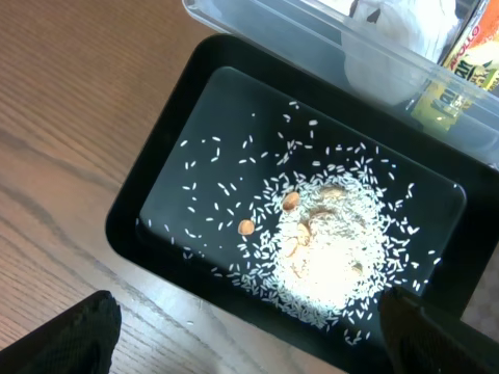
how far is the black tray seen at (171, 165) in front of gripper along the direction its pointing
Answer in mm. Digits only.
197

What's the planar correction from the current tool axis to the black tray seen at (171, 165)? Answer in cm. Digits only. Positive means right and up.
[-6.4, -3.8]

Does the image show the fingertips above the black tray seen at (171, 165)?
no

